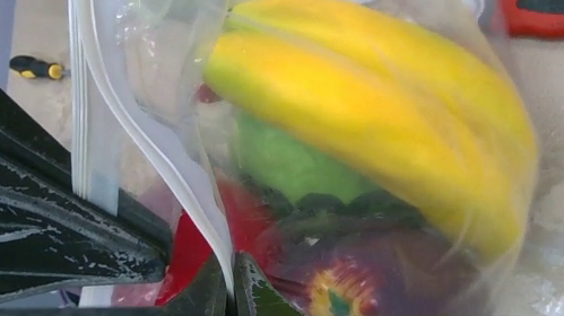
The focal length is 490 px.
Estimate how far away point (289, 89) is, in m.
0.172
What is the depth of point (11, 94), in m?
0.721
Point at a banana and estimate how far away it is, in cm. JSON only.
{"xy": [347, 108], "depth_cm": 16.9}
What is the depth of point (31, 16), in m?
0.675
